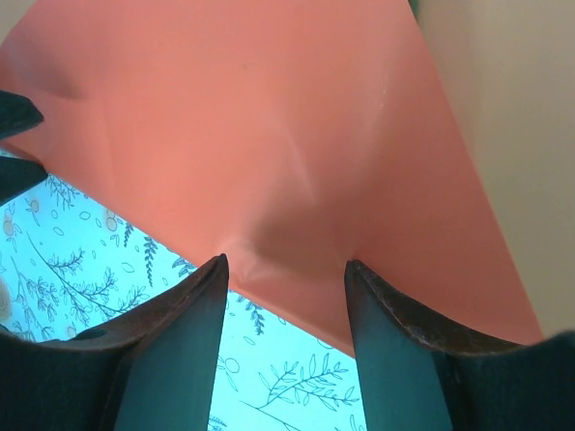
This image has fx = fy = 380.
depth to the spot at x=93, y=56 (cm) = 20.0
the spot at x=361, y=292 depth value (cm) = 11.7
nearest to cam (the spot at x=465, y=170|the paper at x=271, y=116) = spot at x=465, y=170
